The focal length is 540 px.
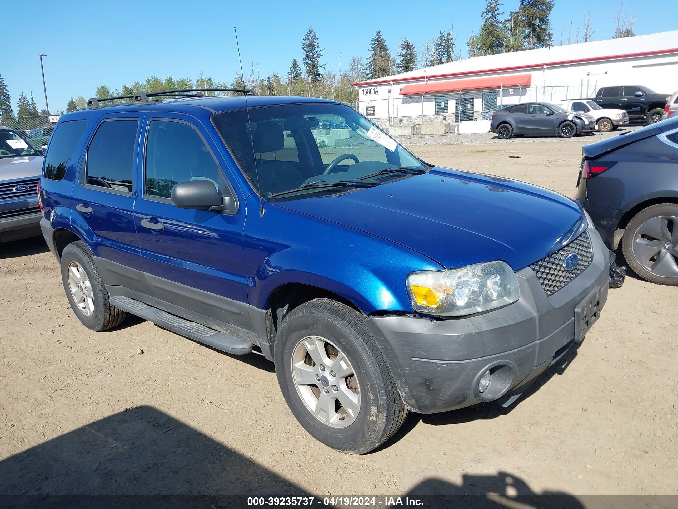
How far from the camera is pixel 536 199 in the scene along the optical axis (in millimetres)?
3518

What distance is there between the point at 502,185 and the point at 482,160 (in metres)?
13.0

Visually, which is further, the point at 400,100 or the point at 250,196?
the point at 400,100

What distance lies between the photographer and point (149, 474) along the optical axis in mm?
3045

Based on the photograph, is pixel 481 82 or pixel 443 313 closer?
pixel 443 313

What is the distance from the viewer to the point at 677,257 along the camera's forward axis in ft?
16.4

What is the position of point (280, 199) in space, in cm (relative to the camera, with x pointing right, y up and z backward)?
(-36, 34, -331)

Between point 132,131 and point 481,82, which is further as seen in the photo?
point 481,82

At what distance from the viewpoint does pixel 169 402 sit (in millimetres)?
3777

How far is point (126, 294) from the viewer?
4594 mm

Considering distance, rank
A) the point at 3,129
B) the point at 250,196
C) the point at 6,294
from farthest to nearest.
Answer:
the point at 3,129 > the point at 6,294 > the point at 250,196

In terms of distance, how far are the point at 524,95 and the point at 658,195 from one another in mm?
38180

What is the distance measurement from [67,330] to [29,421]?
1.68 metres

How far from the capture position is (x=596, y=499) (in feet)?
8.50

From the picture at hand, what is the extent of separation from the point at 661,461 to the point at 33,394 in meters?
4.17

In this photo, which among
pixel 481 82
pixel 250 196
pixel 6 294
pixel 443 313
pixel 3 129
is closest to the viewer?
pixel 443 313

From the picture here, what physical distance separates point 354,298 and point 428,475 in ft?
3.42

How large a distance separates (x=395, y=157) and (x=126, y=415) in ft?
8.96

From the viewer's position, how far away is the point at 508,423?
324 centimetres

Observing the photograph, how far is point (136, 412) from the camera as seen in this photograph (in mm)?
3680

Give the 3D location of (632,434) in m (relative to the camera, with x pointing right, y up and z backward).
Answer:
(1.66, -1.01, -3.04)

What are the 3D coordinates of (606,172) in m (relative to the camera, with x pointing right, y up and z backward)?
(2.60, 0.80, -5.21)

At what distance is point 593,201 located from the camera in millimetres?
5305
